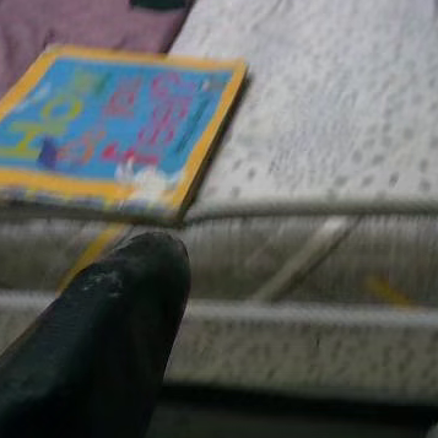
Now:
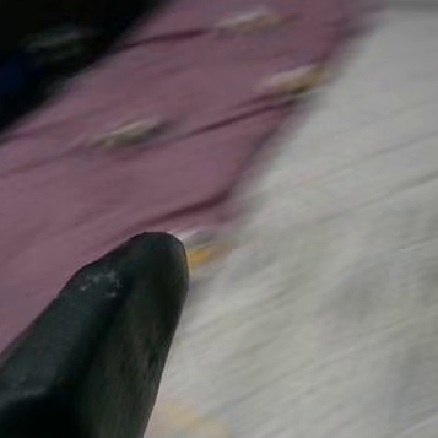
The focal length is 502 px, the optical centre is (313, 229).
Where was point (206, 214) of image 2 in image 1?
out of view
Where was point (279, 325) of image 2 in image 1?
out of view
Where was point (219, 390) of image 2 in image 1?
[251, 34]
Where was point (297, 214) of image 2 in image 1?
out of view
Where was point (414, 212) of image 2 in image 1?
out of view
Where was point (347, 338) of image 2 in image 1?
out of view
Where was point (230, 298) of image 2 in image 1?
out of view
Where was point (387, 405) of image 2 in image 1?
[407, 7]
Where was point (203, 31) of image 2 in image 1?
out of view
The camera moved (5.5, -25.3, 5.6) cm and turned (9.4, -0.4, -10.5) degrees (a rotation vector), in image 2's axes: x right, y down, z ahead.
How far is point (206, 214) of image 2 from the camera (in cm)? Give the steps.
Match in image 1: out of view, so can't triangulate
Depth ≈ 59.7 cm
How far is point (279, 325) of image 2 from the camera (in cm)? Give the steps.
Match in image 1: out of view, so can't triangulate
Depth ≈ 49.0 cm
